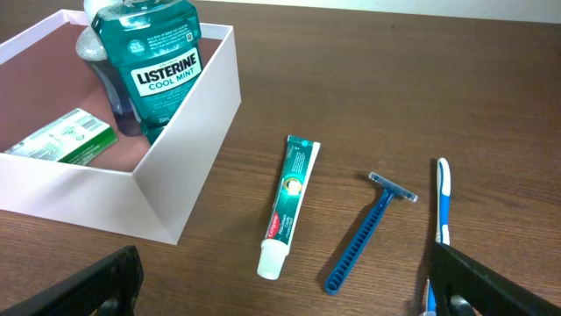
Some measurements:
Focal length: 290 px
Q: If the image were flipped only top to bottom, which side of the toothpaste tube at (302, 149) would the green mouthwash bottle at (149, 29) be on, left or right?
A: left
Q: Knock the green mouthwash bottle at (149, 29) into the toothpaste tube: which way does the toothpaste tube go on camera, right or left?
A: right
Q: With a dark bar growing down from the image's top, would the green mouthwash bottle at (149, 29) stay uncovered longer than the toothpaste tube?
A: no
